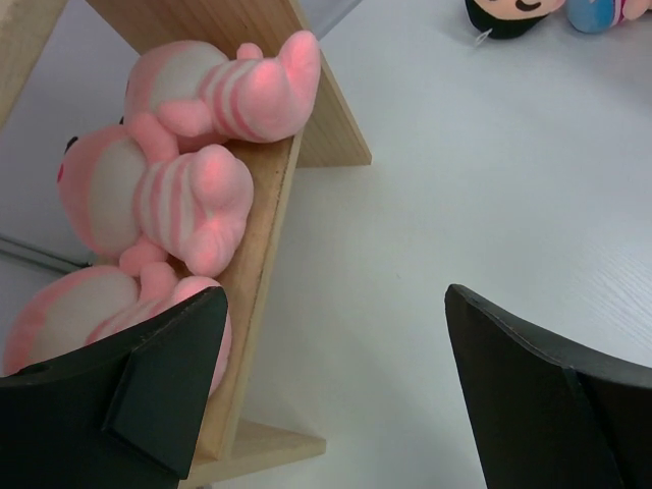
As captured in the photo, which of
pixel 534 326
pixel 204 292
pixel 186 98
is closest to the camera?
pixel 534 326

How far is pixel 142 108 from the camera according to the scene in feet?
1.034

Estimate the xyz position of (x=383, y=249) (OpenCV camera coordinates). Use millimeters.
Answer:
(69, 5, 525)

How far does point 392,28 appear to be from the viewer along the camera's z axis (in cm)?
66.4

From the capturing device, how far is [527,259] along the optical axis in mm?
457

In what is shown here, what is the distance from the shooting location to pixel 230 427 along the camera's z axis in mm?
288

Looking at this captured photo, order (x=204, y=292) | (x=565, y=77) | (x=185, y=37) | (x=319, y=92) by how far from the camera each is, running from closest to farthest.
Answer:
1. (x=204, y=292)
2. (x=185, y=37)
3. (x=319, y=92)
4. (x=565, y=77)

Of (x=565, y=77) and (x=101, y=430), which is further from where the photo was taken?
(x=565, y=77)

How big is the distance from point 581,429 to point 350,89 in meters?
0.646

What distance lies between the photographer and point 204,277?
27.0 cm

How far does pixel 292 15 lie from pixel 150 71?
13.6cm

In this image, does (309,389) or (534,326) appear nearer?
(534,326)

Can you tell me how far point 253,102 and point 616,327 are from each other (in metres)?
0.413

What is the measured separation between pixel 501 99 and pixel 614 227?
0.736 ft

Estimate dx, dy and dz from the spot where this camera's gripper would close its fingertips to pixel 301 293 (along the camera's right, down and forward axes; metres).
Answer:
(-0.042, 0.047, 0.395)

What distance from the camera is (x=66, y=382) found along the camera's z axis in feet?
0.210

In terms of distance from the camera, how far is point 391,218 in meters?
0.537

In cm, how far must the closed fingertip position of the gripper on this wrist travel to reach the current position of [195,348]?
5.3

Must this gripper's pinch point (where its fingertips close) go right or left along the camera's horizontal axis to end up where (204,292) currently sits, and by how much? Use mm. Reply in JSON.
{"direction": "left", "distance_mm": 44}

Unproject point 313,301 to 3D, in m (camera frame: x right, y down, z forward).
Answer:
(-0.024, 0.075, 0.534)

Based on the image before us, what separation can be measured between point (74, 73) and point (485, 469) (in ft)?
2.218

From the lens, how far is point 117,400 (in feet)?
0.255

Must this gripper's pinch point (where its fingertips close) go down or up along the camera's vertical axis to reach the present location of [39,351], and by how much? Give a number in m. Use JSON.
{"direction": "down", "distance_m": 0.052}

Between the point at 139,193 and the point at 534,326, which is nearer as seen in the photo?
the point at 534,326

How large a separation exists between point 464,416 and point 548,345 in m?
0.384

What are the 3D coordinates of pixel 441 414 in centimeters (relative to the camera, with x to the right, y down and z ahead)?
(12.0, 18.4, 43.1)

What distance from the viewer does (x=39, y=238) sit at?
670mm
